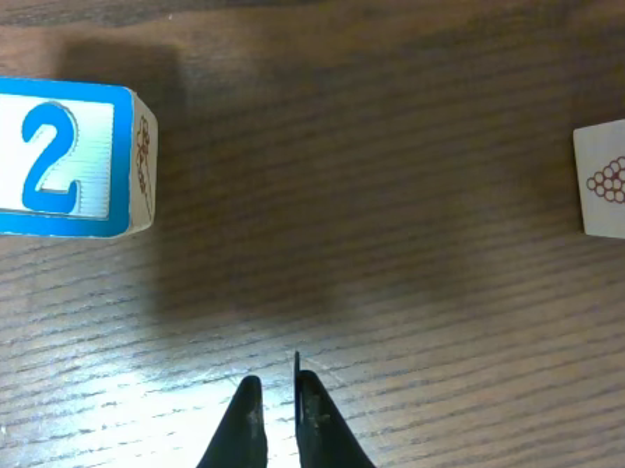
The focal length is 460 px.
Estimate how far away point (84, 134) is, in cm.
8.7
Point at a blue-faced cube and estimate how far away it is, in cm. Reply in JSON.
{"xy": [67, 133], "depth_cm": 8.7}
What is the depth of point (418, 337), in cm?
12.8
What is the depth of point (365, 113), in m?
0.121
